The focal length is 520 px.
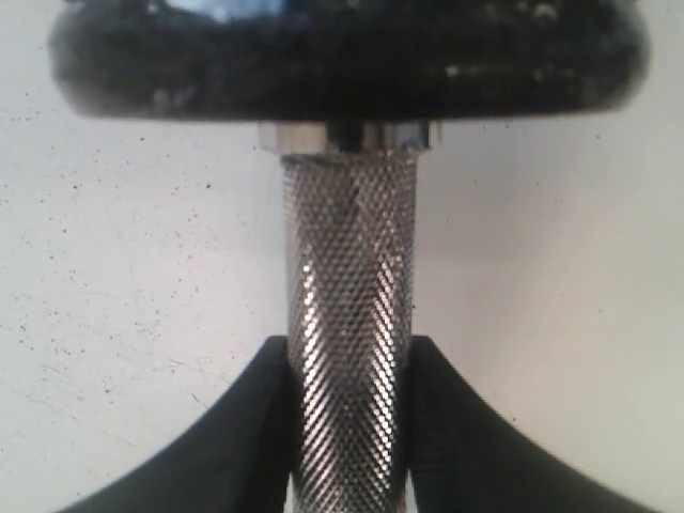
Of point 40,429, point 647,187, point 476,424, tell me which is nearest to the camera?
point 476,424

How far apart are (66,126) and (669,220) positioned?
0.610ft

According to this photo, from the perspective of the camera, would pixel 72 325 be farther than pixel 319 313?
Yes

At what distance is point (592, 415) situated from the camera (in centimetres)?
17.2

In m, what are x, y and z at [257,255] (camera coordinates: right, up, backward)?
(-0.027, -0.007, -0.168)

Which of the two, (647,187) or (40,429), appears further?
(40,429)

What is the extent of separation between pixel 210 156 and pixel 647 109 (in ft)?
0.428

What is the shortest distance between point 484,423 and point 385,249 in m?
0.031

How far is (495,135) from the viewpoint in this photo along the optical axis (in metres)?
0.158

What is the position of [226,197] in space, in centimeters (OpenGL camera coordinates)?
(-3.6, 1.1, -16.5)

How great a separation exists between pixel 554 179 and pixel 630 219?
0.026 m

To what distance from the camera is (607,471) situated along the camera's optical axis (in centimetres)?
17.6

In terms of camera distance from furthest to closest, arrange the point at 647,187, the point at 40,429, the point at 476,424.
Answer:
the point at 40,429 > the point at 647,187 > the point at 476,424

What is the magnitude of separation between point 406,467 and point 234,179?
10.0 cm

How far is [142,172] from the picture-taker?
0.542 ft

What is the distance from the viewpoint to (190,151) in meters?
0.163

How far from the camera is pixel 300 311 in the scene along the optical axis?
3.68 inches

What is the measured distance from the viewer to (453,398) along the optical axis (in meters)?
0.084

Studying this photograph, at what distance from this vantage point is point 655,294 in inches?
6.46

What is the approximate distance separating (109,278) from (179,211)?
33mm

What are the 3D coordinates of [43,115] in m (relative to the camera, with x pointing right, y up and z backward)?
(-0.092, 0.036, -0.164)

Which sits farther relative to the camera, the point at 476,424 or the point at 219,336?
the point at 219,336

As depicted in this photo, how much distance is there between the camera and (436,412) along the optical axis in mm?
83
